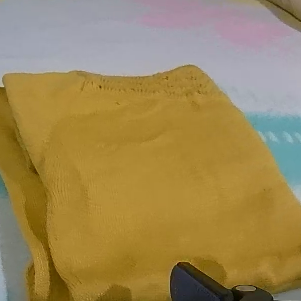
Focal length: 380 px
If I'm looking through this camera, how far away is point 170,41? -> 0.497 metres
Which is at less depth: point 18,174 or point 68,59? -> point 18,174
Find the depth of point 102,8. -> 0.560 metres
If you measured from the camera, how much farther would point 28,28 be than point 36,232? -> 0.245 metres
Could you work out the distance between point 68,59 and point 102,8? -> 0.201 metres
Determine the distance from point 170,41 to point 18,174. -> 0.320 metres
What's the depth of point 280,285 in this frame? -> 0.226 metres
